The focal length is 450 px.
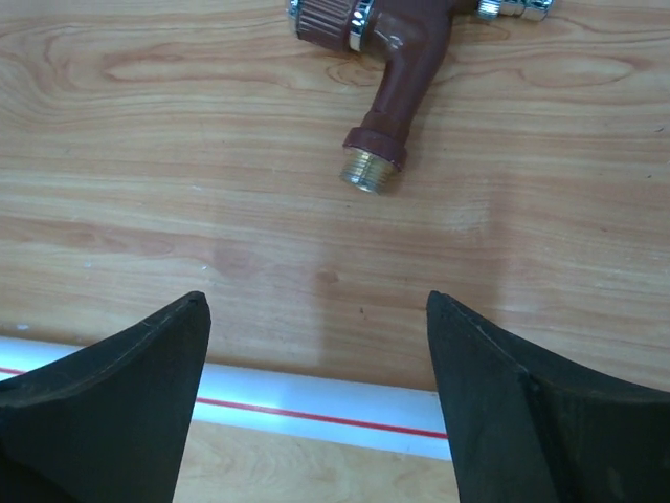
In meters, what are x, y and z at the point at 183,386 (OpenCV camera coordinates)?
(-0.041, 0.036, 0.119)

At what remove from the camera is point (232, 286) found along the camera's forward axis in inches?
8.56

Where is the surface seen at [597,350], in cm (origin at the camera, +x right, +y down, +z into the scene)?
(10.6, 4.0, 18.5)

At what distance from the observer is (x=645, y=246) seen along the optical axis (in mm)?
183

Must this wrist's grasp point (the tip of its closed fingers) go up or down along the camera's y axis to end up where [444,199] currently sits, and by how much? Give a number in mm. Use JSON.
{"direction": "up", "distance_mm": 40}

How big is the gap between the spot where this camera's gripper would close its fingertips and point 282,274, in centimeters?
6.6

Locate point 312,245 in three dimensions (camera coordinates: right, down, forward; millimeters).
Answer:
(-11, -3, 211)

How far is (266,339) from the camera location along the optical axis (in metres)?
0.21

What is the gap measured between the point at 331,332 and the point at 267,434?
0.188 feet

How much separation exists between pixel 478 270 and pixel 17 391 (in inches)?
6.67

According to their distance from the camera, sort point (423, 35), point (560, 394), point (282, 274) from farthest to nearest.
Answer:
point (282, 274), point (423, 35), point (560, 394)

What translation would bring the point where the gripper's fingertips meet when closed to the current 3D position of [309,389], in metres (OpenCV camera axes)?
(0.000, 0.040, 0.038)

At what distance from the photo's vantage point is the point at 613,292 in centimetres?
18.5

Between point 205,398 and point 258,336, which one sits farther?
point 258,336

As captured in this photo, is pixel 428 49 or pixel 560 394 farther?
pixel 428 49

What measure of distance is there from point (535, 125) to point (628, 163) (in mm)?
40

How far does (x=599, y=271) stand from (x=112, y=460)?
0.18m

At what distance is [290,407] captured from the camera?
182 millimetres

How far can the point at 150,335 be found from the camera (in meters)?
0.10

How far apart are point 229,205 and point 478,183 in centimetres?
11.7

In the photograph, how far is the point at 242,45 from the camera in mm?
224

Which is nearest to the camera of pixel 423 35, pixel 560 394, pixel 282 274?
pixel 560 394

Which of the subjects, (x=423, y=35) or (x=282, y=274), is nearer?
(x=423, y=35)

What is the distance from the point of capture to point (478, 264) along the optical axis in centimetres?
19.6

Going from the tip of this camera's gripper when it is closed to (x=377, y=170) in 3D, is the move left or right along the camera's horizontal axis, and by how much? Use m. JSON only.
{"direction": "right", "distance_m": 0.029}

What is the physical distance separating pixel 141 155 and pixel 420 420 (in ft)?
0.61

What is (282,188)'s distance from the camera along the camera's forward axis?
0.21m
